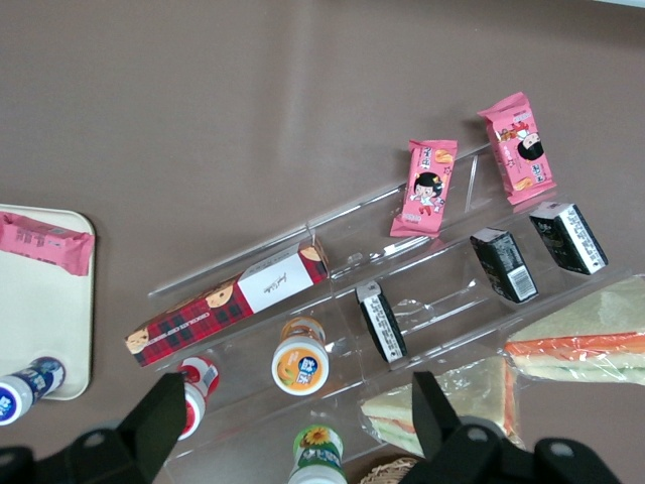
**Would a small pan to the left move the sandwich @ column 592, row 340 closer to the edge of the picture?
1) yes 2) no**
1

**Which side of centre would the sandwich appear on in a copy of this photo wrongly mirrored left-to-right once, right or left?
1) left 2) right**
1

